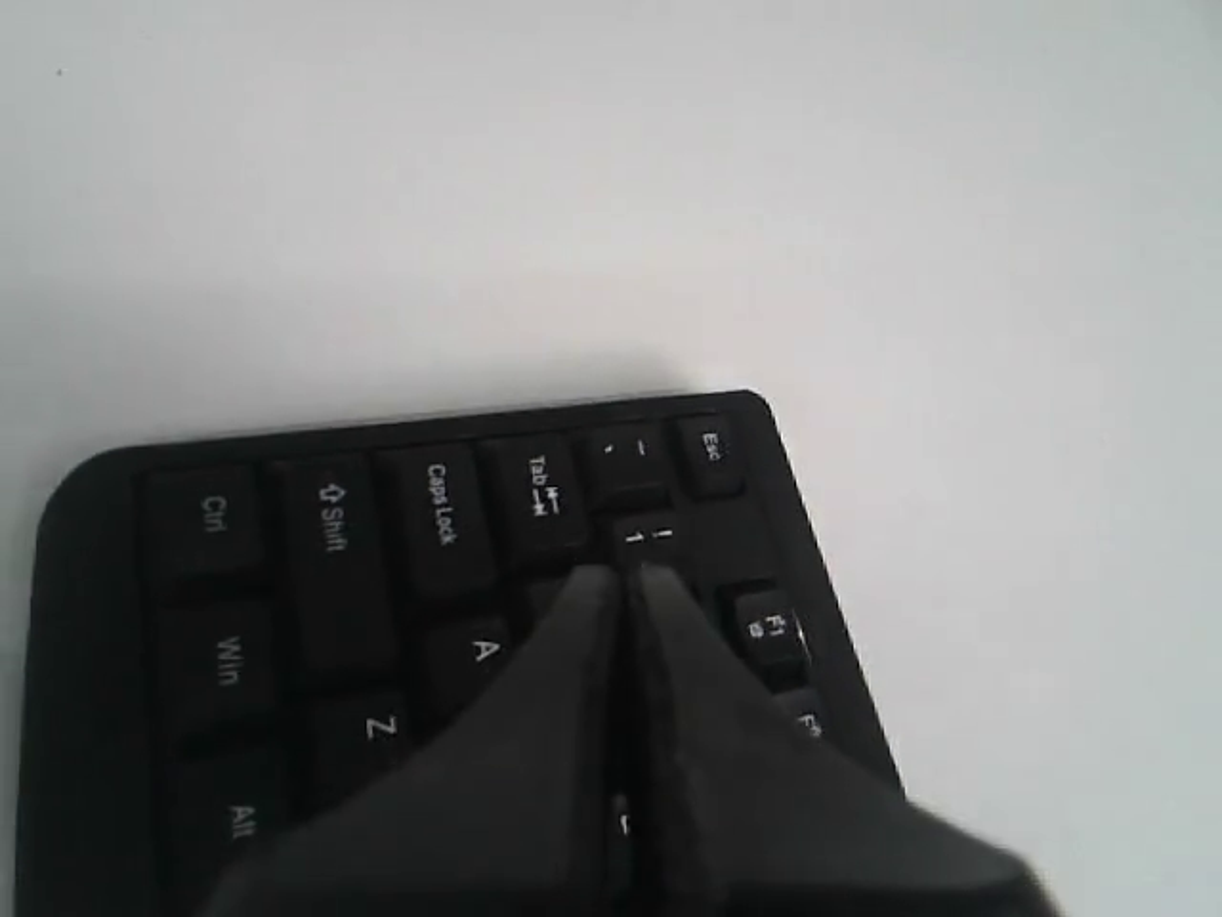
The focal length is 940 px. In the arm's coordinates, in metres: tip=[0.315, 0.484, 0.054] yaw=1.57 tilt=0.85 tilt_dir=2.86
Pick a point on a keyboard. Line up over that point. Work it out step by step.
Keyboard: at (270, 612)
Spot straight below the gripper: (503, 744)
Gap right in the picture ~ -0.044 m
Gap up in the picture ~ 0.016 m
Picture right, in the arm's axes = (cos(yaw), sin(yaw)) = (cos(1.57), sin(1.57)) = (0.001, 1.000)
Picture up, in the arm's axes = (-sin(yaw), cos(yaw)) = (-1.000, 0.001)
Move = gap right * picture right + gap up * picture up = -0.044 * (0.001, 1.000) + 0.016 * (-1.000, 0.001) = (-0.016, -0.044) m
New position = tip + move = (0.315, 0.484) + (-0.016, -0.044) = (0.299, 0.440) m
Distance to move = sqrt((-0.016)**2 + (-0.044)**2) = 0.047 m
Lined up already (within 0.02 m)? 0.047 >= 0.02, so no
